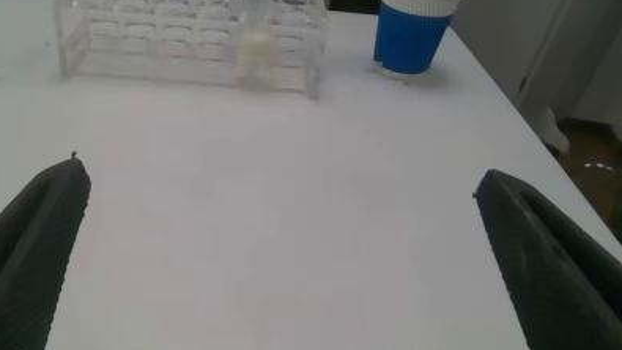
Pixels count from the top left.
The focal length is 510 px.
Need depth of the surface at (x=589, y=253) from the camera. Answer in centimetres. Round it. Maybe 10 cm.
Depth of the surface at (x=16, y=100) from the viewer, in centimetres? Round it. Looks like 41 cm.
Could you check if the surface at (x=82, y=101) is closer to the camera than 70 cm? yes
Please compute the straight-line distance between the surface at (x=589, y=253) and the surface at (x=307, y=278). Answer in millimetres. Around 220 mm, point to point.
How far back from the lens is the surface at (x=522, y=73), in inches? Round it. Somewhere near 66 in.
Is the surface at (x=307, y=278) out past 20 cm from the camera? yes
